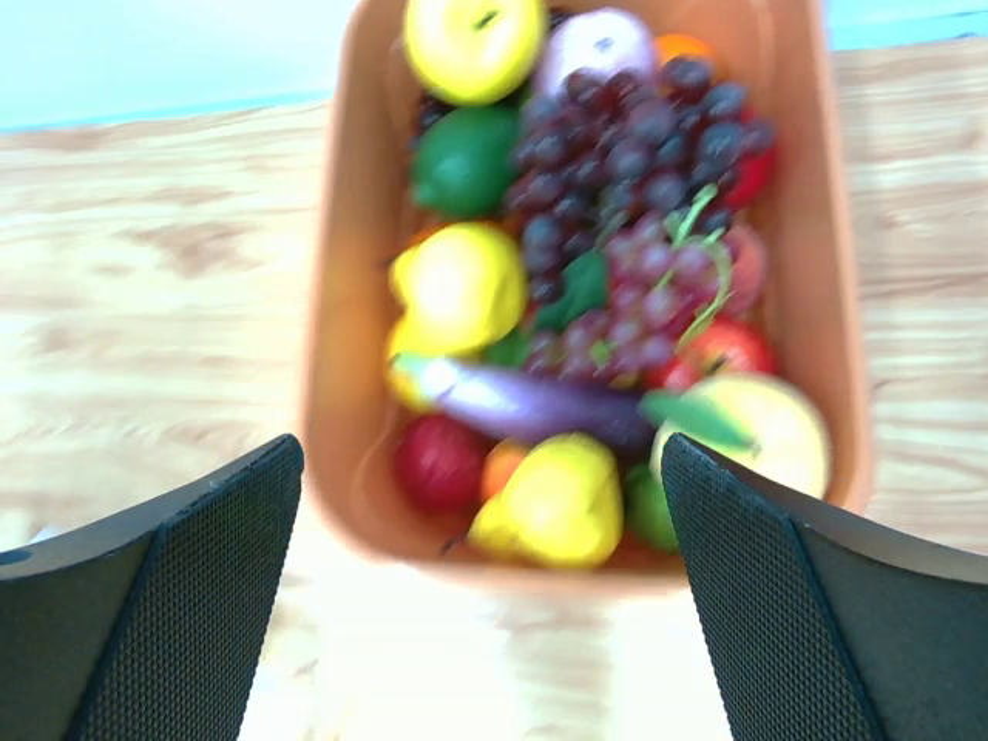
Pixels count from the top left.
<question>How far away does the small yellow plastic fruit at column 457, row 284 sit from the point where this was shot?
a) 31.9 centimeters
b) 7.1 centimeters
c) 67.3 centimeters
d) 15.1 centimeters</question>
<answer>a</answer>
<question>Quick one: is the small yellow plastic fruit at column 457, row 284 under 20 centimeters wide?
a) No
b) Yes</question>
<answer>b</answer>
